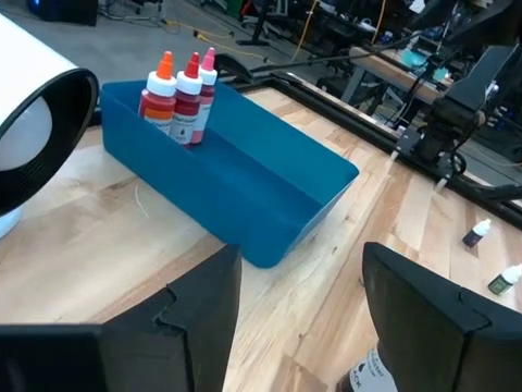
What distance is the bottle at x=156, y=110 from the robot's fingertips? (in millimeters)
296
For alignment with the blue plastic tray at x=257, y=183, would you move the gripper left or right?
left
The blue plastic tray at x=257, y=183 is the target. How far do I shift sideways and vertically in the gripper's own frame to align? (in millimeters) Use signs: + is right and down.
[-32, 79]
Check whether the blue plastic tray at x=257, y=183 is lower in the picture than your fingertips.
no
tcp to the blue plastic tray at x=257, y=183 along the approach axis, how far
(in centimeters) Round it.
33
